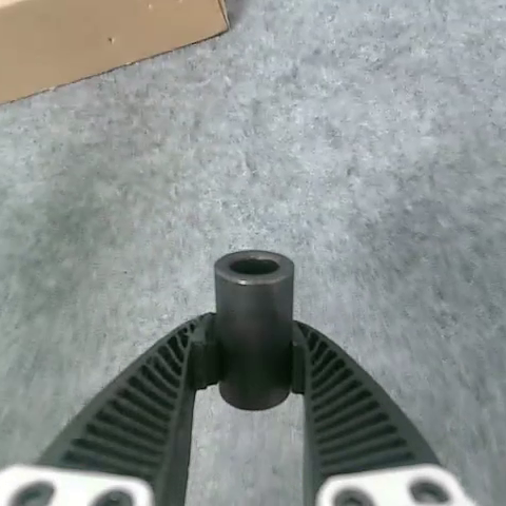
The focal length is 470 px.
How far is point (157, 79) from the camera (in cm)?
29.7
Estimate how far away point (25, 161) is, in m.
0.293
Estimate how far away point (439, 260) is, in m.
0.247
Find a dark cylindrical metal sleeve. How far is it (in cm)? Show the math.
Location: (254, 299)
Edges: (254, 250), (254, 410)
Span in the image = 410 − 250 = 160 px
Real span ≈ 4.3 cm
Distance = focal length × real span ÷ span in the image = 470 × 4.3 ÷ 160 = 12.6 cm
